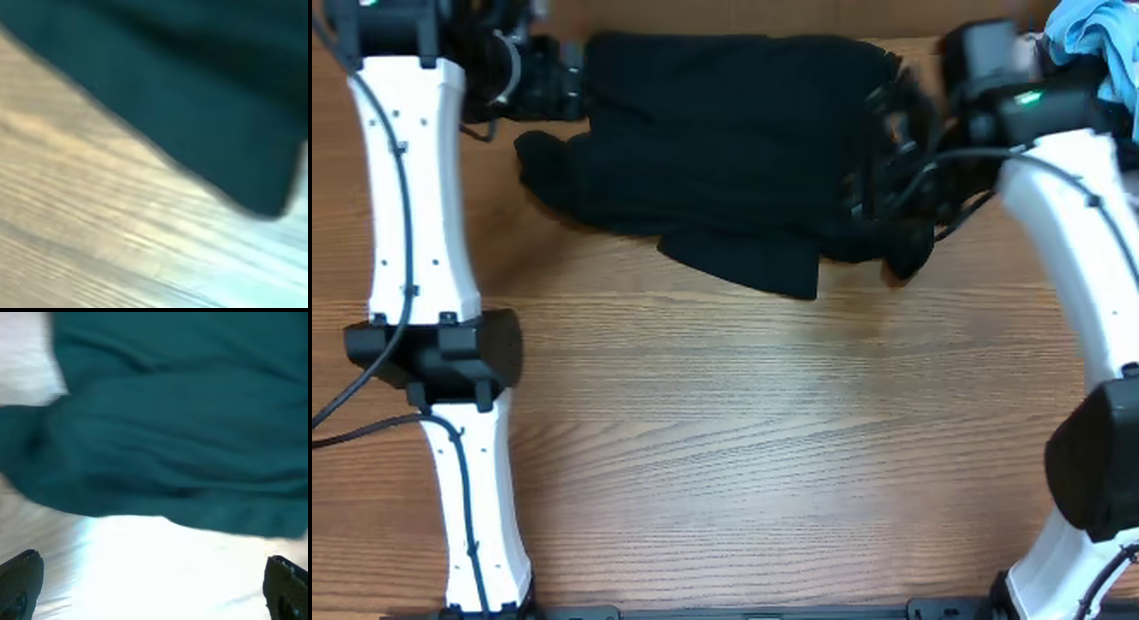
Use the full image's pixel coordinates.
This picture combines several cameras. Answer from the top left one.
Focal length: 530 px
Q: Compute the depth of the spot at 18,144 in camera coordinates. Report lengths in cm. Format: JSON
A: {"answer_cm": 33.2}
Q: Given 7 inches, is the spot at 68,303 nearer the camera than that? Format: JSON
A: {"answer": false}
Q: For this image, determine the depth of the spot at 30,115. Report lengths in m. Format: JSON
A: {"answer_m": 0.324}
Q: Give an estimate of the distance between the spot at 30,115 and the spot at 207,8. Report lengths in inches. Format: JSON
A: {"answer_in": 5.1}
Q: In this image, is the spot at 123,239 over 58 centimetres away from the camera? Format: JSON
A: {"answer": false}
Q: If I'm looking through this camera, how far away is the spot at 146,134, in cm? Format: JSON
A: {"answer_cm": 28.8}
